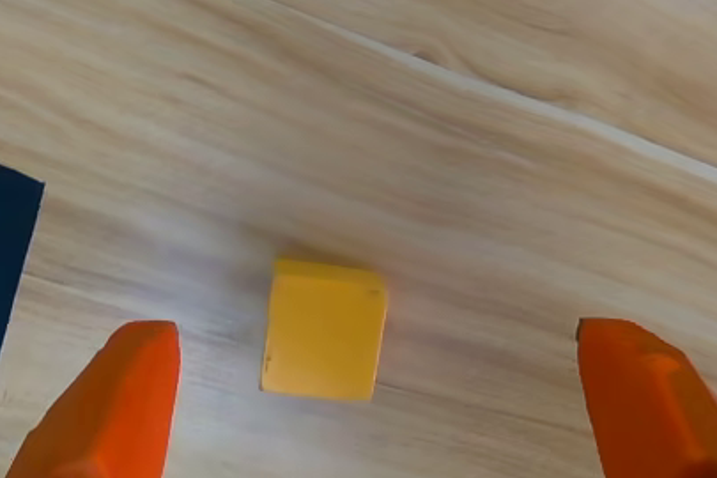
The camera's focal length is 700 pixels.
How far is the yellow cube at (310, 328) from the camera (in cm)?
23.1
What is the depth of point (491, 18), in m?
0.25
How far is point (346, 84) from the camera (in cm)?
25.2
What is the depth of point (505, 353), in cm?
27.7
